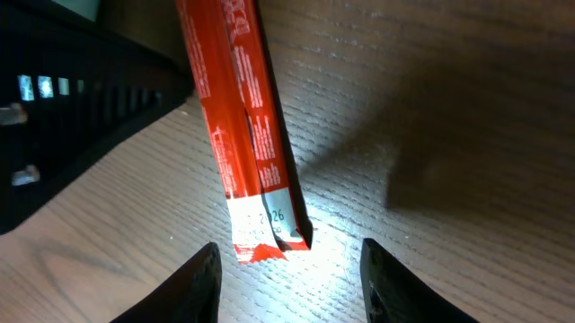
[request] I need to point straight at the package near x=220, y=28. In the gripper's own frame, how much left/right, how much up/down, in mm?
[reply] 24 millimetres to the left and 71 millimetres up.
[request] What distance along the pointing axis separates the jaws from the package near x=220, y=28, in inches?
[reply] 1.7 inches.
